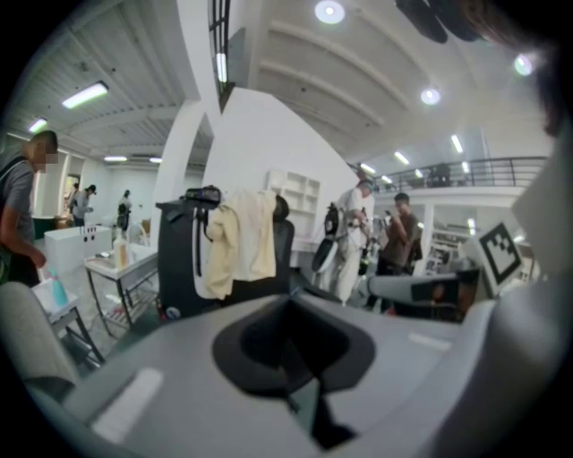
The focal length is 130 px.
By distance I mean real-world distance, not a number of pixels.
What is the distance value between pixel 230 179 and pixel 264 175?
620 millimetres

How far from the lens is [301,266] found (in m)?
2.66

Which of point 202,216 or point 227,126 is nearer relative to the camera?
point 202,216

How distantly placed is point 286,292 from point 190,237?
2.705 feet

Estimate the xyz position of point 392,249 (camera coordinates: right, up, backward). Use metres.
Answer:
(1.222, -0.229, -1.315)

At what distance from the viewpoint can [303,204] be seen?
2506mm

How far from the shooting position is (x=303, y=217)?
257.9 centimetres

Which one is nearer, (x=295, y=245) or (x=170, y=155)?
(x=170, y=155)

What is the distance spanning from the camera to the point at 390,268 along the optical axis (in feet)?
4.34

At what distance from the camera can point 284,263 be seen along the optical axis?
83.9 cm

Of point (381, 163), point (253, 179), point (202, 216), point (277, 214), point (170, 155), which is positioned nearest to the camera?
point (277, 214)

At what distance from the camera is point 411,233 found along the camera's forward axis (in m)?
1.16

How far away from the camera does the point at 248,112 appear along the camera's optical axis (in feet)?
6.98

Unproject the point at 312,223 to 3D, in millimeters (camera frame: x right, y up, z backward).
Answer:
(511, 121, -2597)

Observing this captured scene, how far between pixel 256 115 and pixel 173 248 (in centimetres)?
277.4

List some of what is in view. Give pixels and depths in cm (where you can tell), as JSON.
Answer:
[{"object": "black office chair", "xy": [284, 243], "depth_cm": 87.1}, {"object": "white table", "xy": [125, 265]}, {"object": "cream garment", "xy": [240, 240], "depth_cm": 61.3}]

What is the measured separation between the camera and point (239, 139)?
7.102ft

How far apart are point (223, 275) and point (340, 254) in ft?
4.29
